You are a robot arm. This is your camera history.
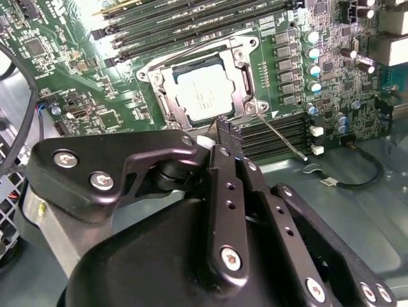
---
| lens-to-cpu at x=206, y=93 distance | 8.4 inches |
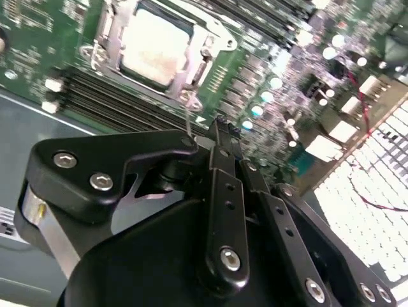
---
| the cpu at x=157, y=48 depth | 7.1 inches |
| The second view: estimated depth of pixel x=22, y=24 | 7.2 inches |
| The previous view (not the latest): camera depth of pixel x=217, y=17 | 7.4 inches |
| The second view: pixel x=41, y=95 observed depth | 8.4 inches |
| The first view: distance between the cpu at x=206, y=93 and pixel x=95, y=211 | 6.4 inches |
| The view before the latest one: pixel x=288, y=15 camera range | 7.5 inches |
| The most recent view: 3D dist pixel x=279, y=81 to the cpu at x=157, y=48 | 3.7 inches |
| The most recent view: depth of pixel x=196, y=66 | 7.5 inches |
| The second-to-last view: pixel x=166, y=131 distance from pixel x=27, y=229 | 2.4 inches |
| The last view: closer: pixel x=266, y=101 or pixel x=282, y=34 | Pixel x=282, y=34 |
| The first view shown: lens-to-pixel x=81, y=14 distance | 7.4 inches |
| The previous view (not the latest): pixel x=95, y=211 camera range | 2.7 inches |
